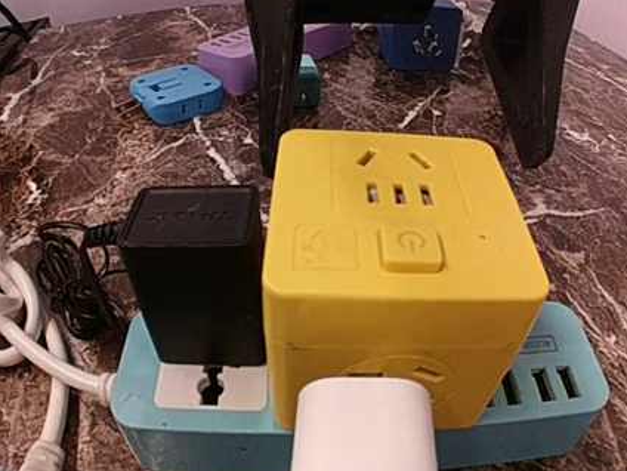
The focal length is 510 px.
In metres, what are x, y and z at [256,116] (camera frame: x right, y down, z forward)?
(-0.040, -0.082, 0.342)

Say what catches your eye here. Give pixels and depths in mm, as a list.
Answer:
- teal power strip [562,388]: 142 mm
- black adapter [194,279]: 128 mm
- yellow cube socket [398,262]: 97 mm

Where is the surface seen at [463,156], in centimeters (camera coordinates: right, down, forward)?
(3.9, -2.1, 12.8)

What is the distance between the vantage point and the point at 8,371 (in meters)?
0.178

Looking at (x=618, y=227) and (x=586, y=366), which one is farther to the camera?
(x=618, y=227)

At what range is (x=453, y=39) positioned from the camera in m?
0.402

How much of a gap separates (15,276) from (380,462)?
0.583ft

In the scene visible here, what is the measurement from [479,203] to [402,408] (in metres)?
0.052

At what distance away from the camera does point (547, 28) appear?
13.5 cm

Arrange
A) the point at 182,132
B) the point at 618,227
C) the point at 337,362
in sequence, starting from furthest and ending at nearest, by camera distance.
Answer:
the point at 182,132 → the point at 618,227 → the point at 337,362

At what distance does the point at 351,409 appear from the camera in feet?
0.286

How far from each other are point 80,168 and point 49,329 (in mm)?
139

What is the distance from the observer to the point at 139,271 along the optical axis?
12.6 centimetres

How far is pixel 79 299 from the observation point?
19.0 cm

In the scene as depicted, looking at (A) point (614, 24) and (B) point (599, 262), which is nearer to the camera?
(B) point (599, 262)

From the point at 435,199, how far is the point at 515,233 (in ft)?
0.066

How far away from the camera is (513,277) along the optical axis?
0.096 m

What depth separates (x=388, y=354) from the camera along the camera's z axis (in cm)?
10.3
